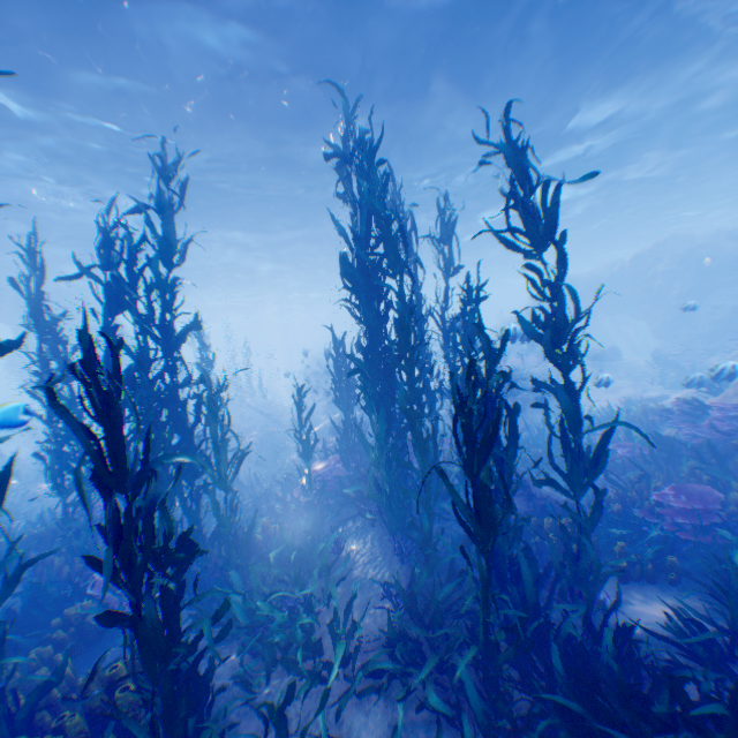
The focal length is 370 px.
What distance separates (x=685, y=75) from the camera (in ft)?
42.8

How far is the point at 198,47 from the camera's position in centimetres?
952

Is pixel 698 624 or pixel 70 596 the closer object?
pixel 698 624

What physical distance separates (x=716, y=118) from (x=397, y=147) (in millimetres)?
14220

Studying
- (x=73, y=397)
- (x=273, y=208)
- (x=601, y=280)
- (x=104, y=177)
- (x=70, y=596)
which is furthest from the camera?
(x=601, y=280)

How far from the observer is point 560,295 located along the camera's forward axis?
509cm

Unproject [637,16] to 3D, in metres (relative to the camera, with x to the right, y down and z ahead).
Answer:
(7.45, -9.79, 10.26)

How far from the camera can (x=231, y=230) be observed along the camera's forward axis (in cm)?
2205

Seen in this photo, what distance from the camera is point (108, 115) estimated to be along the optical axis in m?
11.5

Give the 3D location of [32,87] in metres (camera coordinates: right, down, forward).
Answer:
(-9.19, -7.71, 10.09)

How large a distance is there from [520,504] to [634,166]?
852 inches

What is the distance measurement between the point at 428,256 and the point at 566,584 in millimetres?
32433

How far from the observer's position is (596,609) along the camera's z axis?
5117 mm

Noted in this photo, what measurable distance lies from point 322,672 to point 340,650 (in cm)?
67

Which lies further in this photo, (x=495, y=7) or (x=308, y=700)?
(x=495, y=7)

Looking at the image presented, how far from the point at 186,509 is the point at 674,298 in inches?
1193

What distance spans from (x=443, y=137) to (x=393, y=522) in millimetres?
15012

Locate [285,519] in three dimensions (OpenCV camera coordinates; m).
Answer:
(-2.01, 3.62, 8.88)

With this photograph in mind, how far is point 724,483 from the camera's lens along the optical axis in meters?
8.02

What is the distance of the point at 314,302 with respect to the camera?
5325cm

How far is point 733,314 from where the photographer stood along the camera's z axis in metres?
21.9

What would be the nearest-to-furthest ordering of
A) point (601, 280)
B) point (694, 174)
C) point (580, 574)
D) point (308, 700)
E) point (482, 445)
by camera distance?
point (482, 445), point (308, 700), point (580, 574), point (694, 174), point (601, 280)

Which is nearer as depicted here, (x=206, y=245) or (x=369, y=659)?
(x=369, y=659)
